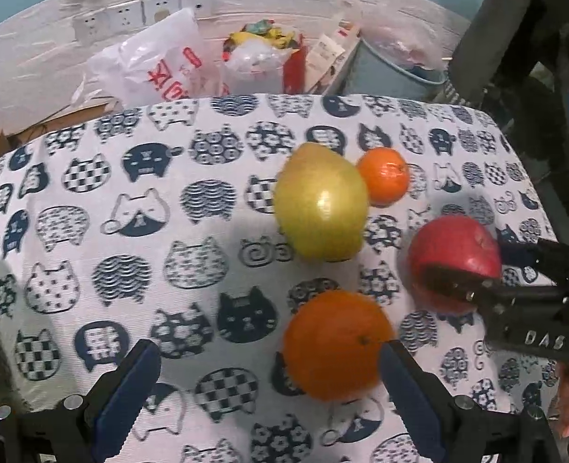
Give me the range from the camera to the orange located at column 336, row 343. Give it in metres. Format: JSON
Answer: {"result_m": 0.136}
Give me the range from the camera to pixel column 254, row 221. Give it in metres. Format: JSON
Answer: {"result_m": 0.211}
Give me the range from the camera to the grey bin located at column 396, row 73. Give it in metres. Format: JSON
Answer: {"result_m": 0.554}
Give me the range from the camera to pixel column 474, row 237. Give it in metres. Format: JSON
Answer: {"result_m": 0.162}
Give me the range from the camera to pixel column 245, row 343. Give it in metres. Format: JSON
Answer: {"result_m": 0.174}
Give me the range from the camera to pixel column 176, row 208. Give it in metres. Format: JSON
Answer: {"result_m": 0.197}
